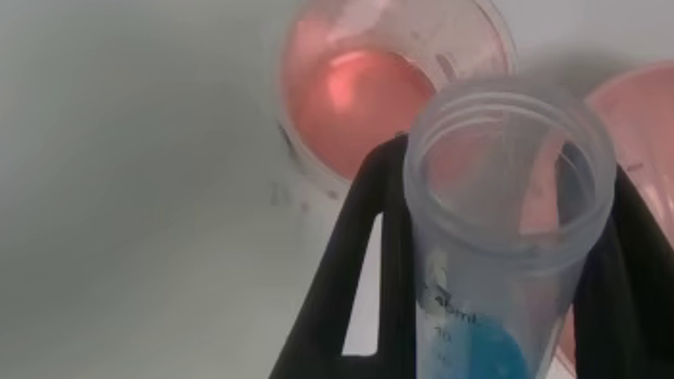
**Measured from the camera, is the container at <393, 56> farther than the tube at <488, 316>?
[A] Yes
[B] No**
A

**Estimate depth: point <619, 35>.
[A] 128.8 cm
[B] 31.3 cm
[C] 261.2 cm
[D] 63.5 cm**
B

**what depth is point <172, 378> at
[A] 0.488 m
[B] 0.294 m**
B

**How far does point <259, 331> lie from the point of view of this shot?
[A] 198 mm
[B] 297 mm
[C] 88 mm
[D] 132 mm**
B

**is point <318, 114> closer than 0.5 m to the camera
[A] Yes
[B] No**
A

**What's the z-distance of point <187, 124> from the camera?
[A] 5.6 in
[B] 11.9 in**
B

